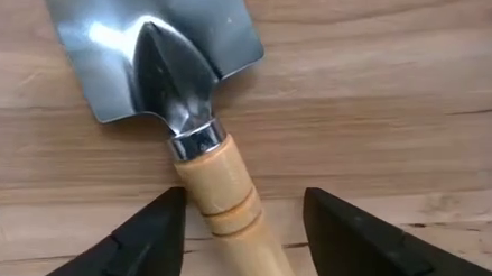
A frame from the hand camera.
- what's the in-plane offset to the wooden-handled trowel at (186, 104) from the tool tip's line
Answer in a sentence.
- To aim the arm at the wooden-handled trowel at (186, 104), jog it 18 millimetres left and 31 millimetres up.
